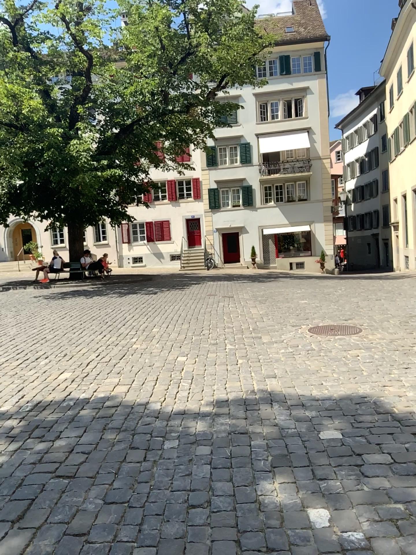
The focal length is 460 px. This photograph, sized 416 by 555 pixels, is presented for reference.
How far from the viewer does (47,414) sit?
4.20 meters

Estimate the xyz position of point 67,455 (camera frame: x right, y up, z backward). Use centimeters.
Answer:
(-102, -129, -335)

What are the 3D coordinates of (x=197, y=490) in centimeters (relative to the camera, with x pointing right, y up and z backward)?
(-7, -129, -279)

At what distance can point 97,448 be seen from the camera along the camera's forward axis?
3.42 metres

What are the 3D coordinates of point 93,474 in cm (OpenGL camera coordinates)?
(-76, -130, -304)

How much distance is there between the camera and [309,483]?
2816 millimetres

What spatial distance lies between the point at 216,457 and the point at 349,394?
1590 mm

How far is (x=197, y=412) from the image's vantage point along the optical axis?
13.2ft

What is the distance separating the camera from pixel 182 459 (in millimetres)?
3182

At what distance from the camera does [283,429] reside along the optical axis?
11.8 feet

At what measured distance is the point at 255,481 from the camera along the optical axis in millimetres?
2865

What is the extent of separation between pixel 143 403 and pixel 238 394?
90 centimetres

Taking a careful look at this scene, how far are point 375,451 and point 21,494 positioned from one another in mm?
2301

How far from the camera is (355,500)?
2615mm

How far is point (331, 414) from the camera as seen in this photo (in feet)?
12.5
